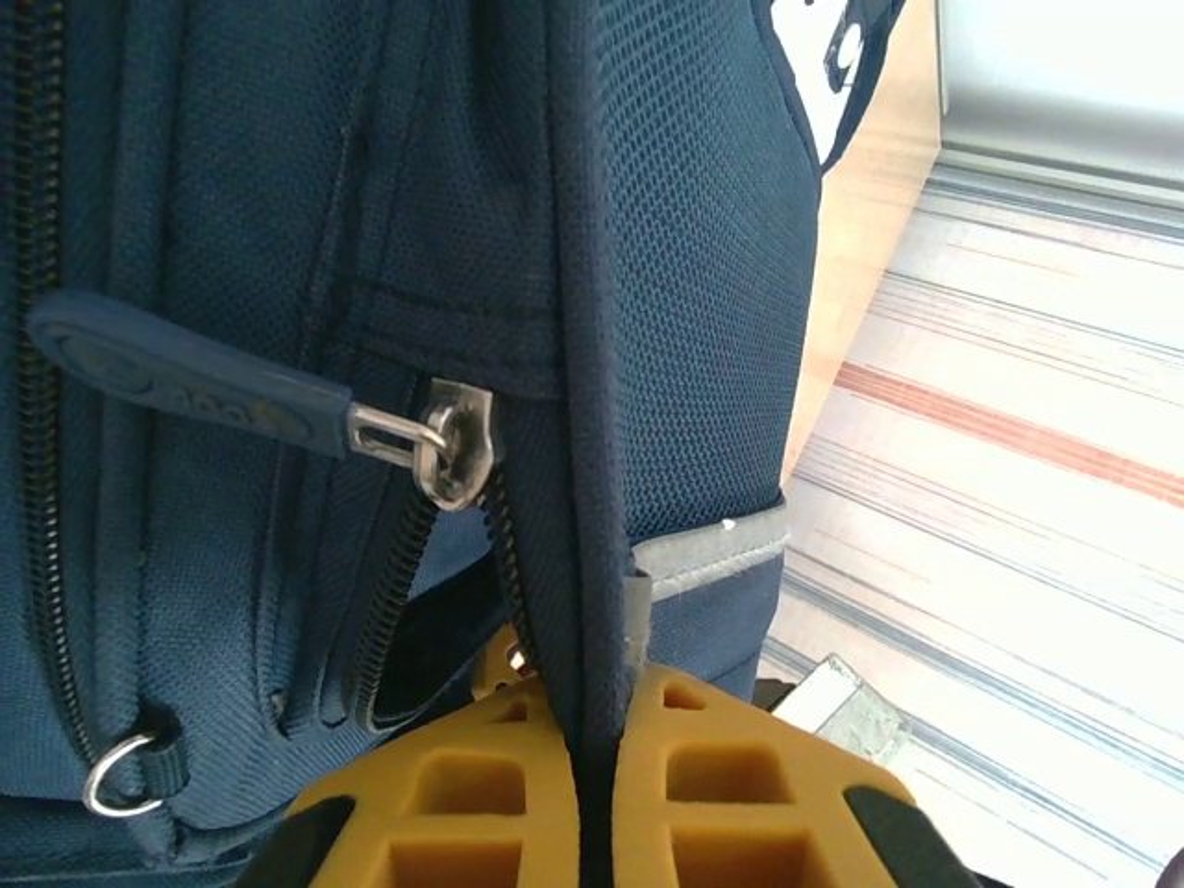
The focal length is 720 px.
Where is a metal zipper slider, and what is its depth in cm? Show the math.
Pixel: (141, 359)
Edges: (36, 307), (492, 459)
Size in pixels = √((492 − 36)² + (459 − 307)²) = 481 px
Actual size ≈ 5.3 cm
Depth = focal length × actual size ÷ size in pixels = 720 × 5.3 ÷ 481 = 7.9 cm
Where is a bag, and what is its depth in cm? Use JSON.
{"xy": [515, 230], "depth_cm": 6.9}
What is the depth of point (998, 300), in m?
0.719
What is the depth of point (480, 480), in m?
0.077
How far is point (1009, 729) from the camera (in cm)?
65.5
